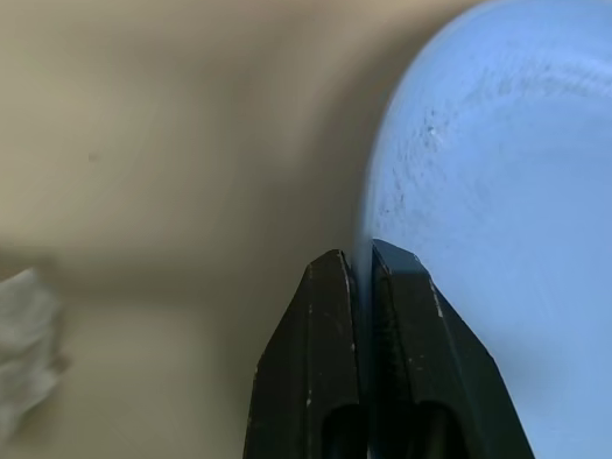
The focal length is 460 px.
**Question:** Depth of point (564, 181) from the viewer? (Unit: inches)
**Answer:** 5.5 in.

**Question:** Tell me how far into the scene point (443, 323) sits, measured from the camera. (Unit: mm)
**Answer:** 69 mm.

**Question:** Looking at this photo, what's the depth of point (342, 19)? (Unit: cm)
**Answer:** 13.6 cm.

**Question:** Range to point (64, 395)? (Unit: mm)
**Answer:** 89 mm.

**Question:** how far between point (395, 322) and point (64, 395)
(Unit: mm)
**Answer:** 66 mm.

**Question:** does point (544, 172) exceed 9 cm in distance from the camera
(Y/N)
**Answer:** Y.

